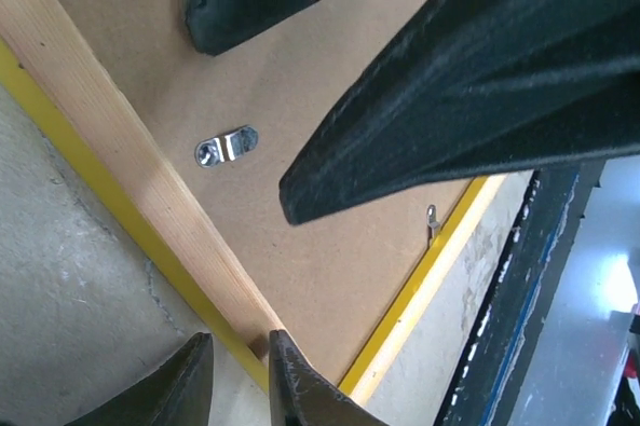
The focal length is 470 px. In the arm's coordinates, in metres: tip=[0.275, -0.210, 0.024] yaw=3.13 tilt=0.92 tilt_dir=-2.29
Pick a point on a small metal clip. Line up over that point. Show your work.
Small metal clip: pixel (229, 146)
Spot straight below the gripper: (241, 341)
Gap right in the image ≈ -0.001 m
Gap up in the image ≈ 0.061 m
Image right, in the arm's axes = (cos(yaw), sin(yaw)) = (cos(3.13), sin(3.13)) = (-1.000, 0.012)
Image up, in the arm's axes = (-sin(yaw), cos(yaw)) = (-0.012, -1.000)
Move = gap right * image right + gap up * image up = -0.001 * (-1.000, 0.012) + 0.061 * (-0.012, -1.000) = (0.000, -0.061) m
Target = tip + move = (0.275, -0.210) + (0.000, -0.061) = (0.275, -0.271) m
Distance to move = sqrt(0.000^2 + (-0.061)^2) = 0.061 m
Lined up before the move (within 0.02 m)? 0.061 >= 0.02, so no
